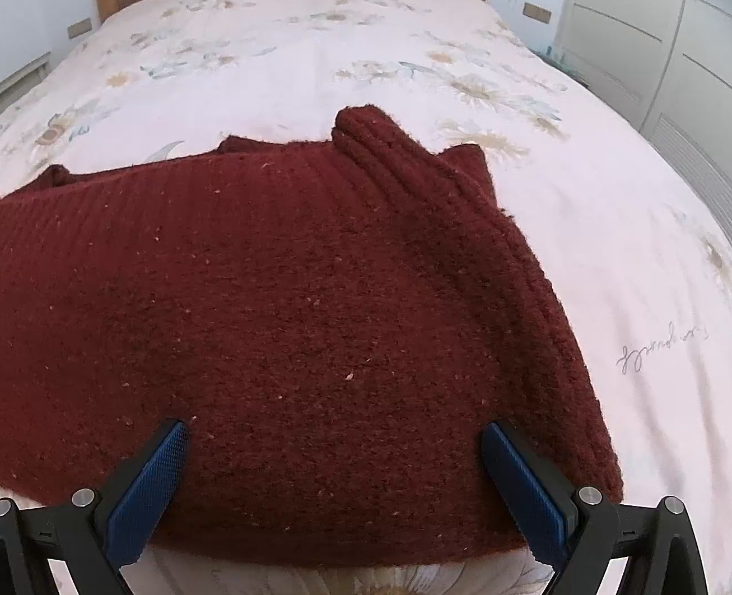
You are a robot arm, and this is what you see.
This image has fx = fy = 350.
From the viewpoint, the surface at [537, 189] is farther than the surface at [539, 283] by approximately 11.7cm.
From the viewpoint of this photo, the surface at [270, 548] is 8.6cm away.
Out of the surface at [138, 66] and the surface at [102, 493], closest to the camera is the surface at [102, 493].
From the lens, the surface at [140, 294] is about 12.1cm away.
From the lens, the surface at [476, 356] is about 12.0cm away.
